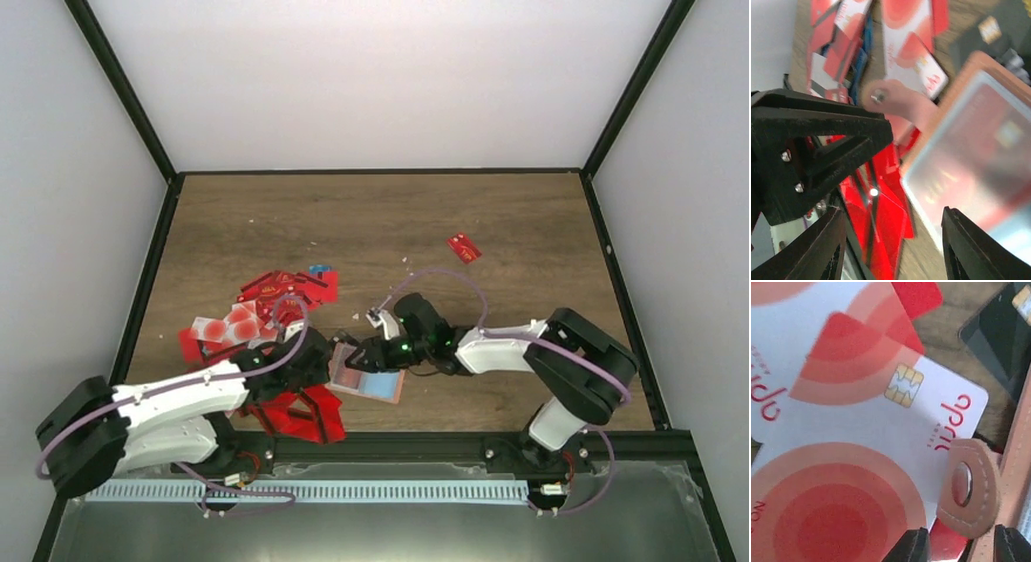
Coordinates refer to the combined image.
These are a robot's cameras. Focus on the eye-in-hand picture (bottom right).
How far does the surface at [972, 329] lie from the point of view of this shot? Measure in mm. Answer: Approx. 118 millimetres.
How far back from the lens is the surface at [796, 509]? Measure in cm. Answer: Approx. 11.0 centimetres.
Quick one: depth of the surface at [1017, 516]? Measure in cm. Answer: Approx. 11.7 centimetres.
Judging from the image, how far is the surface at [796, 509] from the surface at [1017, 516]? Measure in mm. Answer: Approx. 67 millimetres.
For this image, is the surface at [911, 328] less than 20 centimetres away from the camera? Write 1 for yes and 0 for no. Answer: 1
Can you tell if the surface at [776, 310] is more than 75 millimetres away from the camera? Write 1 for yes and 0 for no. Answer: 1
